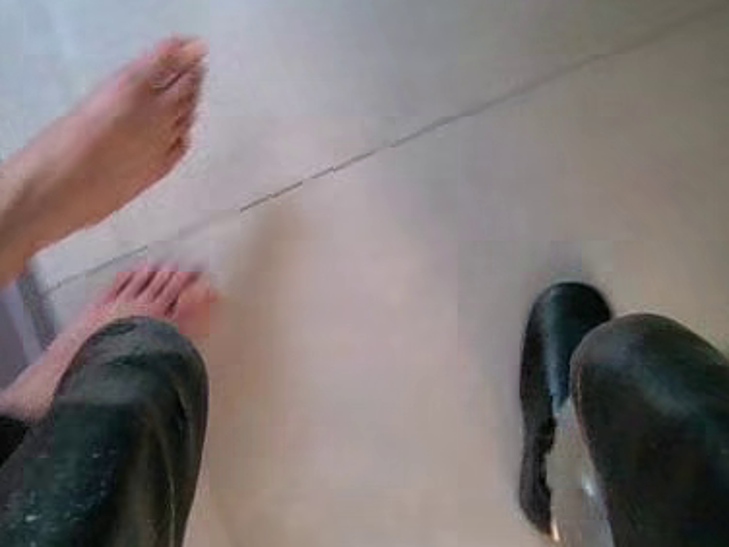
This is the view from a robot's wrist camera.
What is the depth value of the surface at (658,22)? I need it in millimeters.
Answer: About 607 millimeters.
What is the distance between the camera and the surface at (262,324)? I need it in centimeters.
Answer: About 63.6 centimeters.
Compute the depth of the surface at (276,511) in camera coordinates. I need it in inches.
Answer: About 25.1 inches.
